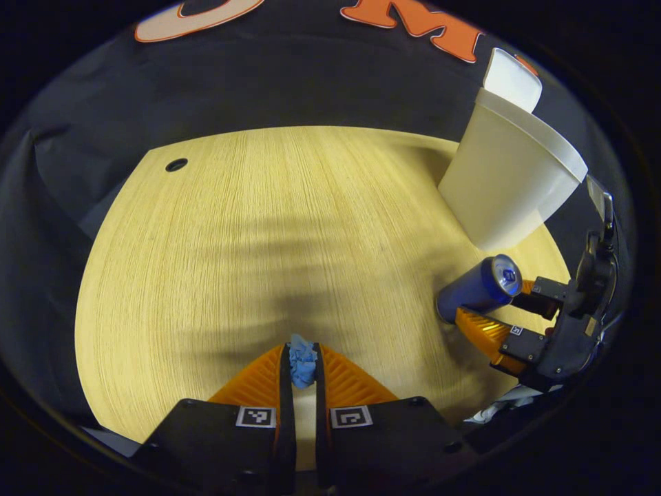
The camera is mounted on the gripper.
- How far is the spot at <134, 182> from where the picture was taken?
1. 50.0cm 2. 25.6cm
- 2.
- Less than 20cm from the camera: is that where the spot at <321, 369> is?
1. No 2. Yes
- 2.
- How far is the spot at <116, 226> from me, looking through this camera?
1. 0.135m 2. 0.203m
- 2.
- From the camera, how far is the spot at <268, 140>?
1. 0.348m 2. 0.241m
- 1.
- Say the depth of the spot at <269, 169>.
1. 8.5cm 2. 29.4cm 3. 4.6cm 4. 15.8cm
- 2.
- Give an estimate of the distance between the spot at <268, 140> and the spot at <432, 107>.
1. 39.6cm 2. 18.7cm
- 1.
